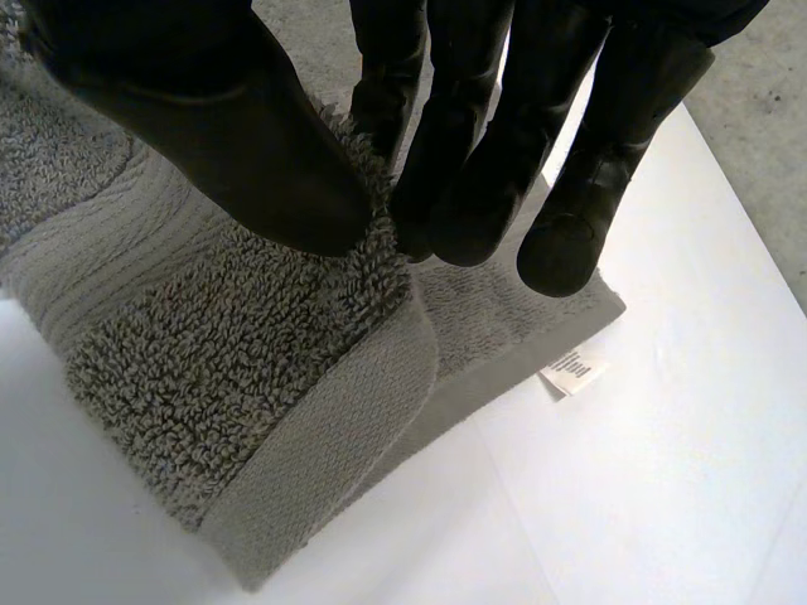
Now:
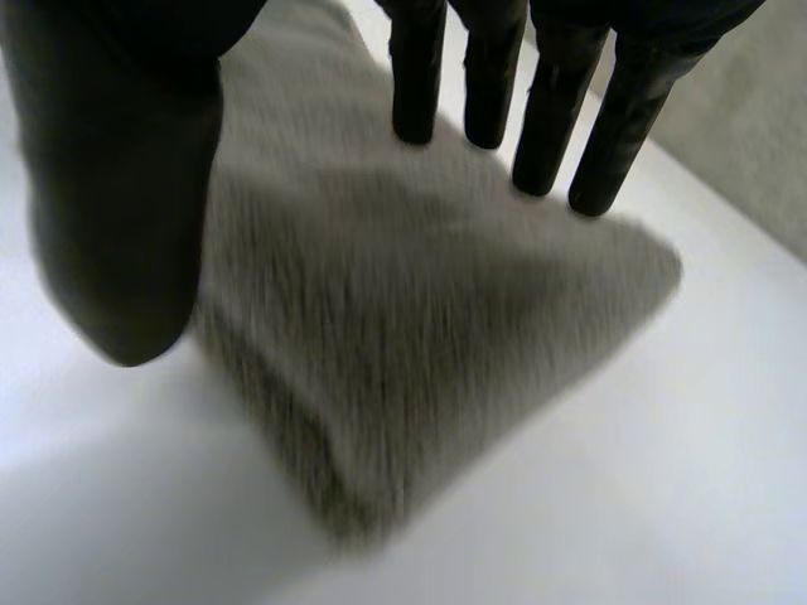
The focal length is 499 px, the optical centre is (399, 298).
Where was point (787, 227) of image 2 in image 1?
[711, 114]
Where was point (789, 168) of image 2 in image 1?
[733, 52]
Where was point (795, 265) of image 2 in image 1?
[702, 150]
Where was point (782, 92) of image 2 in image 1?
out of view
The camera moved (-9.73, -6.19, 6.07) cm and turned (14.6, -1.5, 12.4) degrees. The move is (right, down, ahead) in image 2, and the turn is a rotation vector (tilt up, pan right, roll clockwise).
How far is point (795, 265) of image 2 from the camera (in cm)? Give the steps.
Match in image 1: (702, 150)
Lens distortion: small
With the camera's turn undone = (702, 150) rotated by (-14.6, 1.5, -12.4) degrees = (678, 220)
Parallax in x = 678 − 795 = -117 px
Pixels from centre = 678 − 399 = 279 px
Depth = (focal length × move right − pixels from centre × move ahead) ÷ parallax = (499 × (-9.73) − 279 × 6.07) ÷ (-117) = (-4855.27 − 1693.53) ÷ (-117) = -6548.8 ÷ (-117) = 56.0 cm
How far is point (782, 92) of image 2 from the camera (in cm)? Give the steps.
Match in image 1: out of view, so can't triangulate
Depth by eye ≈ 54.5 cm
